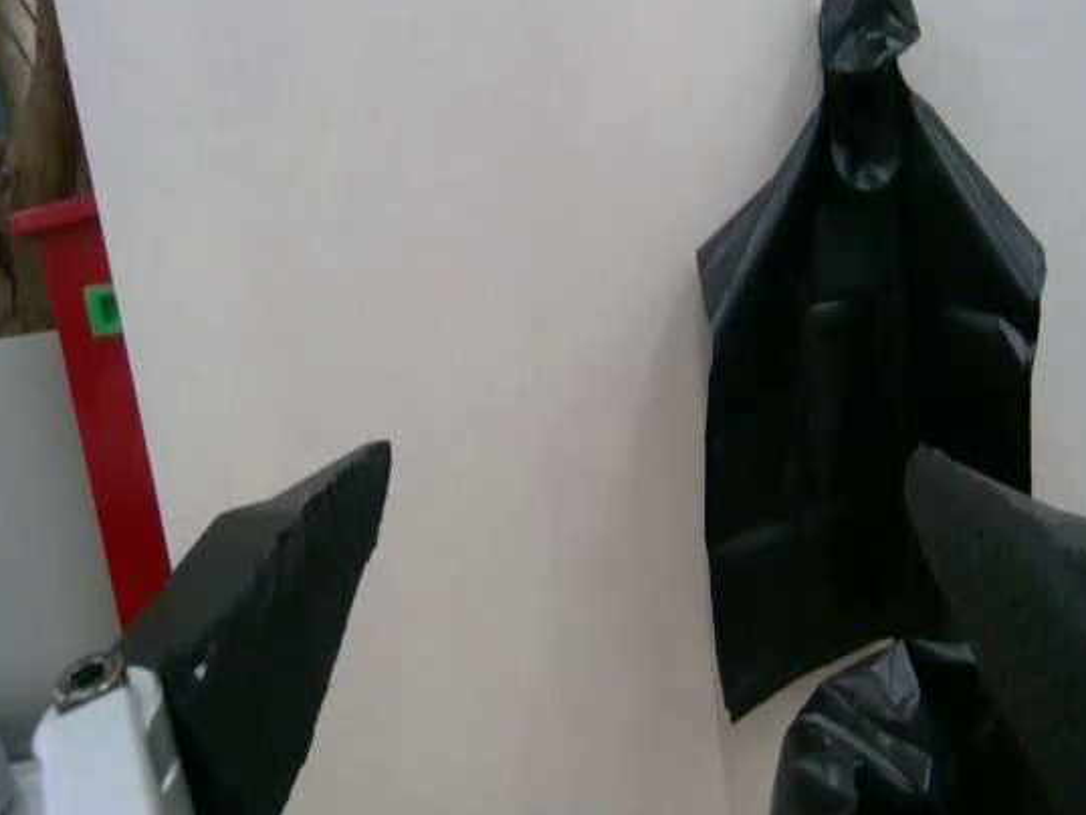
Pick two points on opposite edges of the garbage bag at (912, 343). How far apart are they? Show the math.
Physical size ≈ 21.0 cm
Endpoints: (713, 350), (1034, 340)
Apparent size = √((1034 - 713)² + (350 - 340)²) = 321 px
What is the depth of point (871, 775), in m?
0.383
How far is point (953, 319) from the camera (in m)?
0.474
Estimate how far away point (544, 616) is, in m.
0.584
